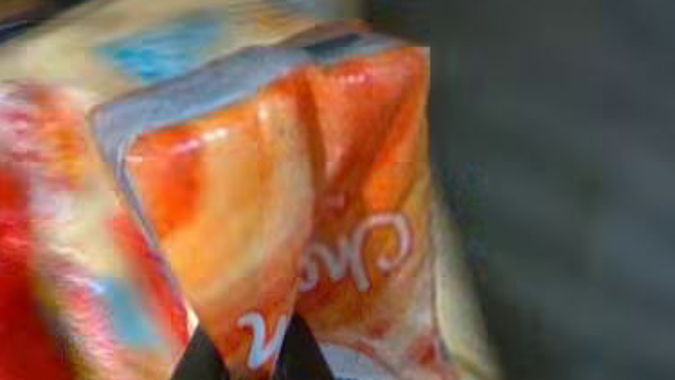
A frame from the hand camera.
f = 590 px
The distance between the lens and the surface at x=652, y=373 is 204 mm.
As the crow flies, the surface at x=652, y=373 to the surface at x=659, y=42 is 107 mm.
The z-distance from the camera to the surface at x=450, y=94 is 191 mm.
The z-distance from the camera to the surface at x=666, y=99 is 204 mm.
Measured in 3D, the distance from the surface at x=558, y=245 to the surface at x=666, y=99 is 61 mm.
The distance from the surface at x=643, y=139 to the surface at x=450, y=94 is 65 mm.
